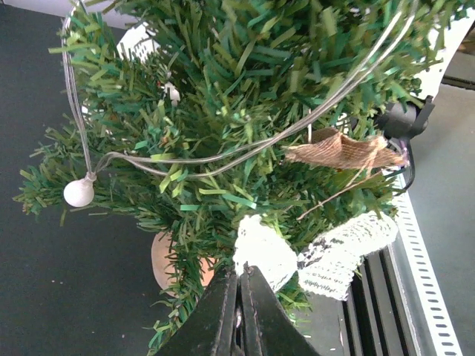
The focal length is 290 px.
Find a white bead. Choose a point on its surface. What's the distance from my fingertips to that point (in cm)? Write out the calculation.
Where the fingertips would meet: pixel (240, 280), depth ≈ 9.6 cm
White bead: pixel (78, 193), depth ≈ 16.6 cm
Ahead = object depth - fingertip depth = 16.6 - 9.6 = 7.0 cm
Right of the fingertips ≈ -9.3 cm
Down from the fingertips ≈ -2.6 cm
Straight-line distance = √(ahead² + right² + down²) = √(7.0² + (-9.3)² + (-2.6)²) = 11.9 cm
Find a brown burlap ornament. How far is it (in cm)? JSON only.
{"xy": [332, 148], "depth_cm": 10.5}
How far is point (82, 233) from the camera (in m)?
0.370
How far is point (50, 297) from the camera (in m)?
0.326
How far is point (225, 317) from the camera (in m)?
0.062
